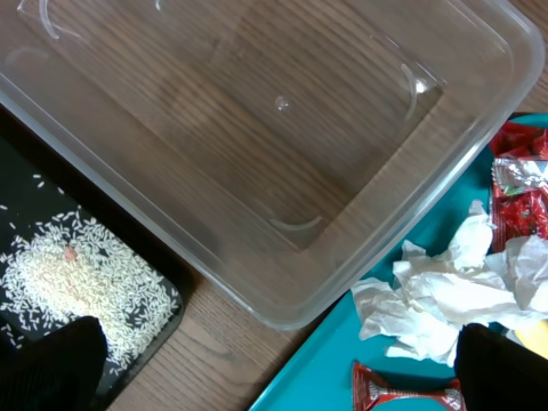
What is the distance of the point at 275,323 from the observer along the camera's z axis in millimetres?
189

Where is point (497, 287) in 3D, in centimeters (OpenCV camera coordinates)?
(13.7, 5.0, 22.3)

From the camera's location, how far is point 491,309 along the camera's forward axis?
223 millimetres

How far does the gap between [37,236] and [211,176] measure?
0.16 m

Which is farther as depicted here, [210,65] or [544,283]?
[210,65]

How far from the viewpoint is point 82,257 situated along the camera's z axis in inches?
12.11

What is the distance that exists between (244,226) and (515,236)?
0.618 ft

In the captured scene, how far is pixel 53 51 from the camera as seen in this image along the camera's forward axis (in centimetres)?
28.9

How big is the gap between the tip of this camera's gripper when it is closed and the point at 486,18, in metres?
0.16

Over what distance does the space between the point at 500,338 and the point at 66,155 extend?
201 mm

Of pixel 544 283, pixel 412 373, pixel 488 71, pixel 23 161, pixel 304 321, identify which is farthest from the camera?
pixel 23 161

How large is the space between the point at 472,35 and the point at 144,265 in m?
0.27

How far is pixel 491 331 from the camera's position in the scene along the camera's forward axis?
3.32 inches

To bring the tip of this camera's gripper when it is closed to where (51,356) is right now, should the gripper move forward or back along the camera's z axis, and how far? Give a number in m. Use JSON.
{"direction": "back", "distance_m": 0.021}

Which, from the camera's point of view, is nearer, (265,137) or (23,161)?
(265,137)

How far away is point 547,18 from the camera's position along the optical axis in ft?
0.77

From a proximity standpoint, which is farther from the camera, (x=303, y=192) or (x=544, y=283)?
(x=303, y=192)

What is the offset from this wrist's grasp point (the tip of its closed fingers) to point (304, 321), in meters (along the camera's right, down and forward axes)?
(0.014, 0.024, 0.091)

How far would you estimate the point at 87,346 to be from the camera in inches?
3.46

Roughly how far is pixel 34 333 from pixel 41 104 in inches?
8.84

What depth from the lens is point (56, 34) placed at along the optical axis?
287mm

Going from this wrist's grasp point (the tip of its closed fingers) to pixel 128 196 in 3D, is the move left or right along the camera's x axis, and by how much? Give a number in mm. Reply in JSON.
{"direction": "left", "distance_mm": 77}

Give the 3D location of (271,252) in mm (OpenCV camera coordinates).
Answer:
(-2, 37, 289)

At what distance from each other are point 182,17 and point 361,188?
180 mm

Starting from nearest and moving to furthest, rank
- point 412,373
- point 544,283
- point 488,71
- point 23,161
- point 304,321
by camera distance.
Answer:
point 304,321
point 544,283
point 488,71
point 412,373
point 23,161

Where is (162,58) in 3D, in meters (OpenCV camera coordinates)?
(-0.083, -0.109, 0.277)

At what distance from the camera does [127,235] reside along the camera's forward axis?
0.993 feet
